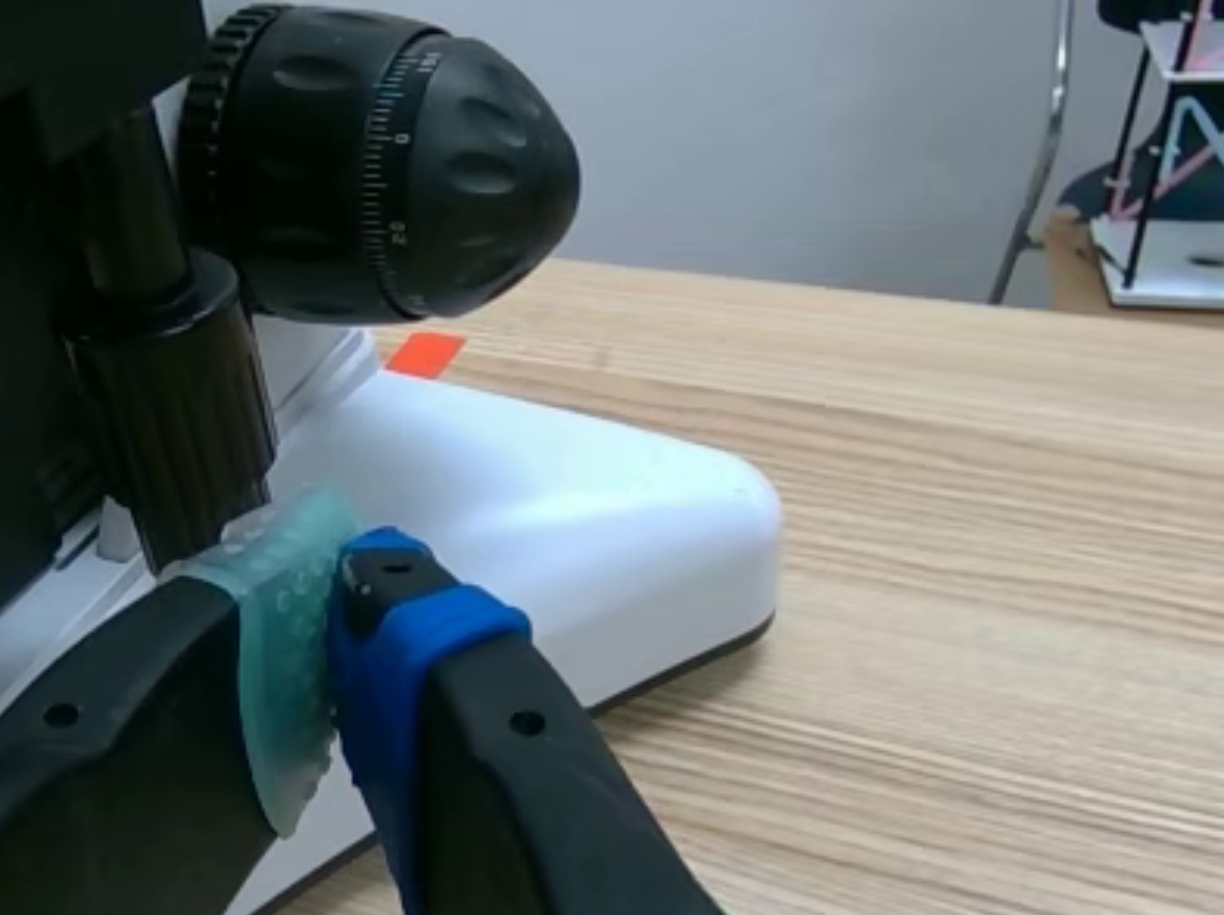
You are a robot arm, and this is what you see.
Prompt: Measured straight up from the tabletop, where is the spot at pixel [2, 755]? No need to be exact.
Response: Its height is 15 centimeters.

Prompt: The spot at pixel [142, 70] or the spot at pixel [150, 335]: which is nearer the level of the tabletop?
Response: It's the spot at pixel [150, 335].

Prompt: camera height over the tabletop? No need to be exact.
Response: The camera is at 21 centimeters.

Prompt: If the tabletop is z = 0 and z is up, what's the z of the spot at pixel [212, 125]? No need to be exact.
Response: It's 14 centimeters up.

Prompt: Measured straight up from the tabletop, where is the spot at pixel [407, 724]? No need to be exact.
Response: Its height is 13 centimeters.

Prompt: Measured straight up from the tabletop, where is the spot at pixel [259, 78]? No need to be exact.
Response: Its height is 15 centimeters.

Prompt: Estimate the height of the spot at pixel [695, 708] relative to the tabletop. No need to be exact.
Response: Its height is 0 centimeters.

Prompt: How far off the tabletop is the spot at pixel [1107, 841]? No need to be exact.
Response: Its height is 0 centimeters.

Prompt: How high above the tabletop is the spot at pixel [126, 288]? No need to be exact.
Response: Its height is 14 centimeters.

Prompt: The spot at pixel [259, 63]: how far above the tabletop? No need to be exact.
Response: Its height is 15 centimeters.

